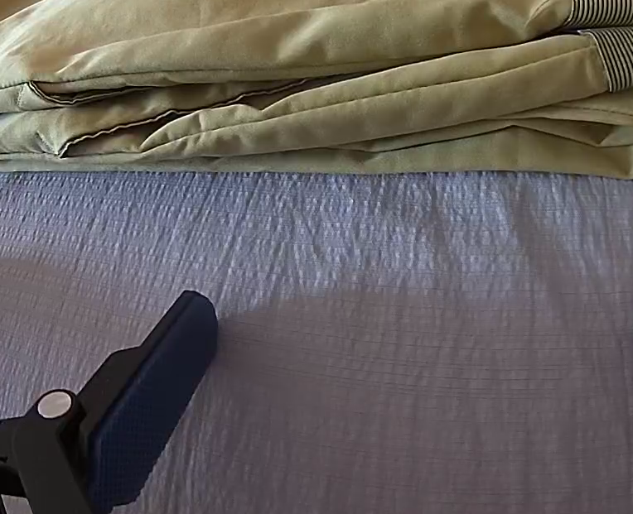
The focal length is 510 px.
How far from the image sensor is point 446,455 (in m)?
0.10

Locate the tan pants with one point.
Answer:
(299, 7)

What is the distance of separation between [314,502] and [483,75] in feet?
0.33

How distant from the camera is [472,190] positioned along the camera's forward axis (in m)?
0.12

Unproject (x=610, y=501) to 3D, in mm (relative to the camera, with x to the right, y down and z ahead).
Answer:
(54, 53, 83)

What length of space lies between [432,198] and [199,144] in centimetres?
6.0

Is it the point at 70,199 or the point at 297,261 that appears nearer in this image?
the point at 297,261

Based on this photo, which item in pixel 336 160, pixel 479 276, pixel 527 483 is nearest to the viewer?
pixel 527 483

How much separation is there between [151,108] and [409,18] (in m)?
0.07

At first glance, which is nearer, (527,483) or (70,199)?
(527,483)

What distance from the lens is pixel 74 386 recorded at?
0.388 ft

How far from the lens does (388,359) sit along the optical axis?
0.11m

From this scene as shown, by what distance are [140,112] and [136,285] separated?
1.78 inches

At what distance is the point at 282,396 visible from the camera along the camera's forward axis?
0.11 meters

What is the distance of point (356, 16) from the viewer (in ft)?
0.37

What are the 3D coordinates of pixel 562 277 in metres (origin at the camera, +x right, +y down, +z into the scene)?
(0.055, 0.006, 0.107)

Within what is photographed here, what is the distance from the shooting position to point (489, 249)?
0.11 m

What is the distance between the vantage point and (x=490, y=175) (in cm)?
12.4
